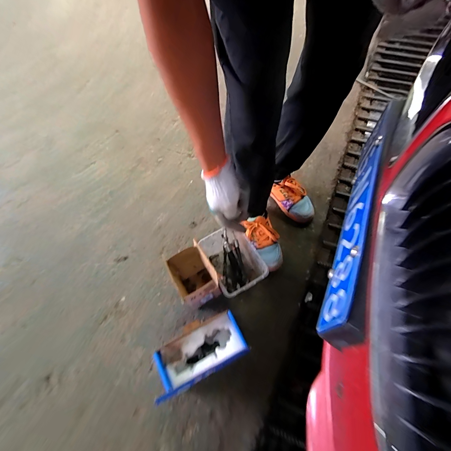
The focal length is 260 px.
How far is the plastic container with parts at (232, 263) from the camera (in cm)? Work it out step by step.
Opposite edges: (216, 230), (249, 289)
Real size: about 22.1 cm
Apparent size = sqrt((249 - 216)^2 + (289 - 230)^2) = 68 px
Distance = focal length * real size / apparent size = 260 * 22.1 / 68 = 84.5 cm
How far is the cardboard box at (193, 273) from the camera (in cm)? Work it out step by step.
Opposite edges: (179, 252), (208, 302)
Real size: about 18.6 cm
Apparent size = sqrt((208 - 179)^2 + (302 - 252)^2) = 58 px
Distance = focal length * real size / apparent size = 260 * 18.6 / 58 = 83.4 cm
